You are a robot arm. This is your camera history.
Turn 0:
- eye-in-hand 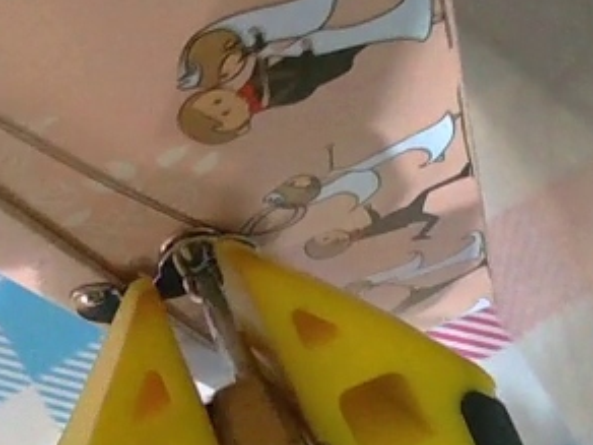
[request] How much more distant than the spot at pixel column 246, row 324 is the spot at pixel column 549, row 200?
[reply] about 0.152 metres
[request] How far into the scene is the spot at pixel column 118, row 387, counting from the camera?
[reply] about 0.096 metres
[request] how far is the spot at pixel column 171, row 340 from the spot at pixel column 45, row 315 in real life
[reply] about 0.582 metres
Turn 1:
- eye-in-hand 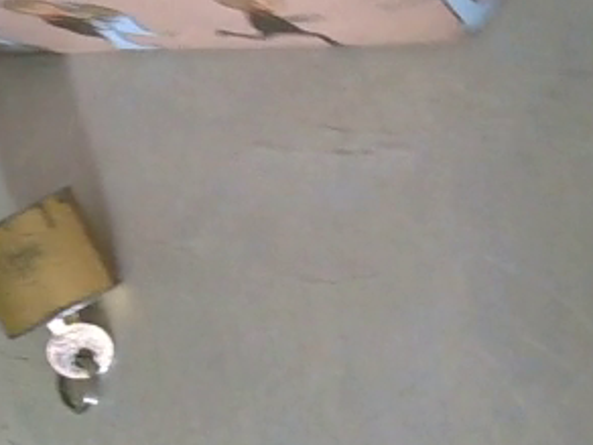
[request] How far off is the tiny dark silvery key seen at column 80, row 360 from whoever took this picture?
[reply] about 0.191 metres
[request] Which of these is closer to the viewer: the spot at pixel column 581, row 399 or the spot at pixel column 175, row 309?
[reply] the spot at pixel column 581, row 399
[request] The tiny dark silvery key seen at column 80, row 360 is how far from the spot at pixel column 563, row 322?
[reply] about 0.112 metres
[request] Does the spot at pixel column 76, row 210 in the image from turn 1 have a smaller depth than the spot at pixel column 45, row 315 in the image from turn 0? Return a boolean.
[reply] true
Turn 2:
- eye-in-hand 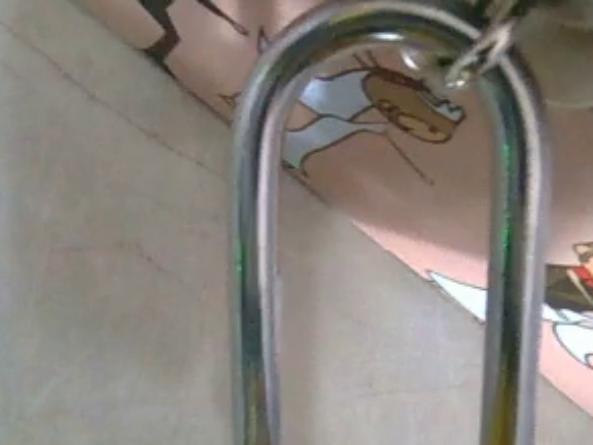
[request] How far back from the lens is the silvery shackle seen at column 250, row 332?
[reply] about 0.067 metres
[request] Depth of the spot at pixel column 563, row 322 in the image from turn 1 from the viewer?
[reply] about 0.147 metres
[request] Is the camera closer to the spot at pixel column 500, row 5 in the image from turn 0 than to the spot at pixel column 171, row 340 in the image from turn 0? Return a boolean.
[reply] false
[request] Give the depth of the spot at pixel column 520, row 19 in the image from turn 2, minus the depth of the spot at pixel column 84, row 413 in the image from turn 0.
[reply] -0.045 metres
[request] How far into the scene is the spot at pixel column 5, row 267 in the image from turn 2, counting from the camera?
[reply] about 0.095 metres
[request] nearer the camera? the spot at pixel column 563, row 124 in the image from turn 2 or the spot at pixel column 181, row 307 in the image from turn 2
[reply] the spot at pixel column 563, row 124 in the image from turn 2
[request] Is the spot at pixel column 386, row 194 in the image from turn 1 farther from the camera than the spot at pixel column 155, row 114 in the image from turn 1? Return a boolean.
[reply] false
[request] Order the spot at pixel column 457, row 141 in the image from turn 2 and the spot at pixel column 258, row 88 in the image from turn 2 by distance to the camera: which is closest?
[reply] the spot at pixel column 258, row 88 in the image from turn 2
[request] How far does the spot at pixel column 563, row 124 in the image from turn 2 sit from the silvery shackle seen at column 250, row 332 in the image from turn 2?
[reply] about 0.032 metres
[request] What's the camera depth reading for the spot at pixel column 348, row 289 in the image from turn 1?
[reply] about 0.166 metres
